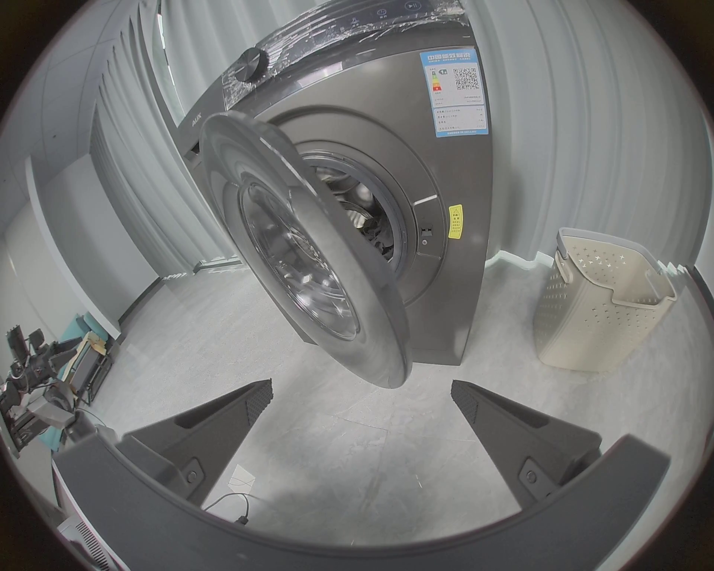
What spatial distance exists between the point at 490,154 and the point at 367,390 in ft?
2.132

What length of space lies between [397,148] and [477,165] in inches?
4.27

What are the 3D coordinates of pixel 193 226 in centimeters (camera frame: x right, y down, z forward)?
(-156.8, -56.5, 145.9)

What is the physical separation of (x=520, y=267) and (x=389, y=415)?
0.883 meters

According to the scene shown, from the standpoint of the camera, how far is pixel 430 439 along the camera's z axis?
0.412 meters

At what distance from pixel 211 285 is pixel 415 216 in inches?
78.48

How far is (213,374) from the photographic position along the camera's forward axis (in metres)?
0.764

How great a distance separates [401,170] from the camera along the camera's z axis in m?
0.247

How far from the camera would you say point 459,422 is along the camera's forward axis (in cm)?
42.1

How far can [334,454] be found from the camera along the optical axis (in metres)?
0.439

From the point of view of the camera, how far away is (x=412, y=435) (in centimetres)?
43.4

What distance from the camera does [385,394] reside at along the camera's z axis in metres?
0.546

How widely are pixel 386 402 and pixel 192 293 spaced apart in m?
2.097

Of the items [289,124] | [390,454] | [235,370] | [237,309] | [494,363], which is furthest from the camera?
[237,309]

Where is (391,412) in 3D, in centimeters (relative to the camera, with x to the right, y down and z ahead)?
(10.0, 37.3, 49.9)

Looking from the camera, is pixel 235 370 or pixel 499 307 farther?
pixel 235 370

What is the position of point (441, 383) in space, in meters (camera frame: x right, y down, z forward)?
(0.258, 0.298, 0.523)

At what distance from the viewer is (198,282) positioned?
5.830ft

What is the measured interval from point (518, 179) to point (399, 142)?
76.9 centimetres

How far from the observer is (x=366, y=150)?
9.54 inches

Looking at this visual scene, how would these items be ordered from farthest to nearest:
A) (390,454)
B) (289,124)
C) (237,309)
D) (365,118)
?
(237,309) → (390,454) → (289,124) → (365,118)

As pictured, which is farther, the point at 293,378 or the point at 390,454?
the point at 293,378

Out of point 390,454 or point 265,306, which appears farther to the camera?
point 265,306
